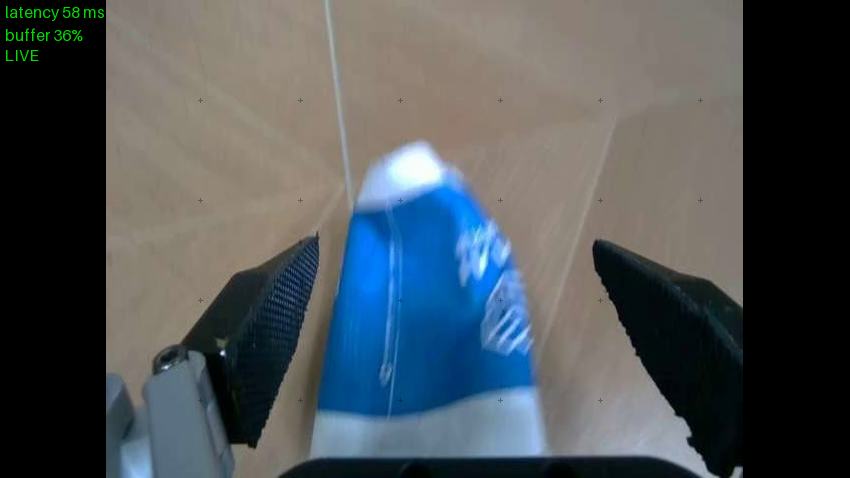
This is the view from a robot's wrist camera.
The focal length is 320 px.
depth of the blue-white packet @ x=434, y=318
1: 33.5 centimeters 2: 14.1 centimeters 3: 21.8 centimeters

2

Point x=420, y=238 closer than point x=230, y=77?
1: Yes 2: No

1

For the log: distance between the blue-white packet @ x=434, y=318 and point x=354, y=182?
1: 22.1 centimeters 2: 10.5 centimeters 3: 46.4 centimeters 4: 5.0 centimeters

2

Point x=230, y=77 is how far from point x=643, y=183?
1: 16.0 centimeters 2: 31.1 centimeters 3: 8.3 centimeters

2

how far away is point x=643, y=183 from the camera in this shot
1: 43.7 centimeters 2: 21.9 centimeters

2

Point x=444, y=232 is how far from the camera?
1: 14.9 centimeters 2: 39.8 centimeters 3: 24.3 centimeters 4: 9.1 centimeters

1

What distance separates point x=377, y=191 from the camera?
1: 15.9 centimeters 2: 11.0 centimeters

1

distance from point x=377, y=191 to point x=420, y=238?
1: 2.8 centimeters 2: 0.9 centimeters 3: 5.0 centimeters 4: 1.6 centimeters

1

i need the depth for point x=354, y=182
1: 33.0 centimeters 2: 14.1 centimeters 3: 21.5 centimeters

3

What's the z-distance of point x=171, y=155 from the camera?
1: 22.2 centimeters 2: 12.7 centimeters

1

